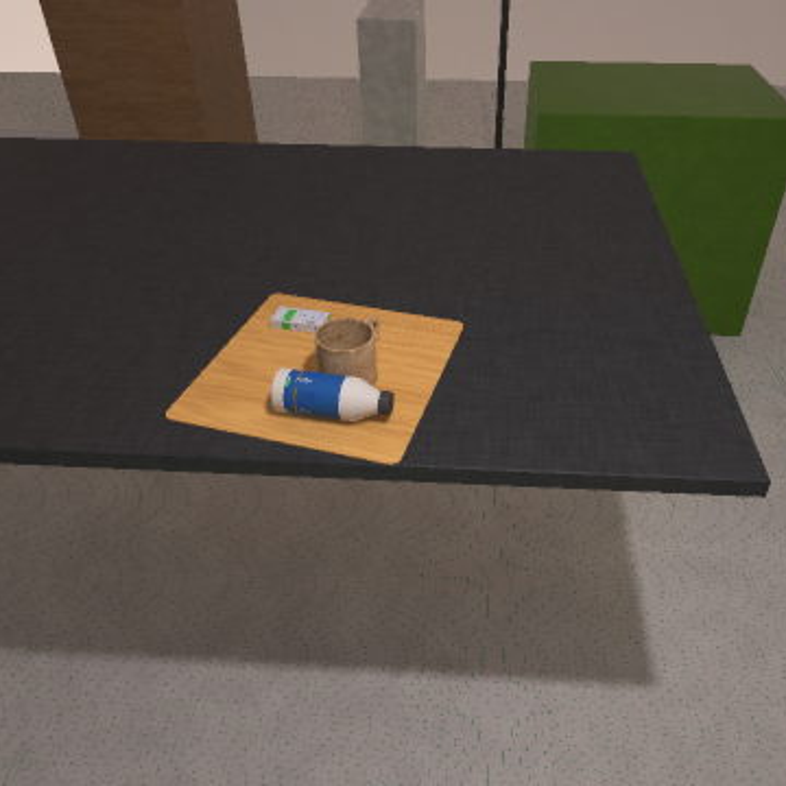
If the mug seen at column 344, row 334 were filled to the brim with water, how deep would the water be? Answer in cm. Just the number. 6.7
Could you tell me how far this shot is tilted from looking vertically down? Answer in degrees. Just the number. 52
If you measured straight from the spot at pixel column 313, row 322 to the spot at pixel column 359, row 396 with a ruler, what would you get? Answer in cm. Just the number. 22.5
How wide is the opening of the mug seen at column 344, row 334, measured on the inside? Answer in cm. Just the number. 7.0
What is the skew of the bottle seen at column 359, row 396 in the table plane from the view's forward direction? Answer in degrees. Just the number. 74
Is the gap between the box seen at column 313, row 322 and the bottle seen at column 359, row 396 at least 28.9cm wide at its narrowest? No
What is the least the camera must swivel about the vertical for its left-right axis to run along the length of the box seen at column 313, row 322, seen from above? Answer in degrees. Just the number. 15
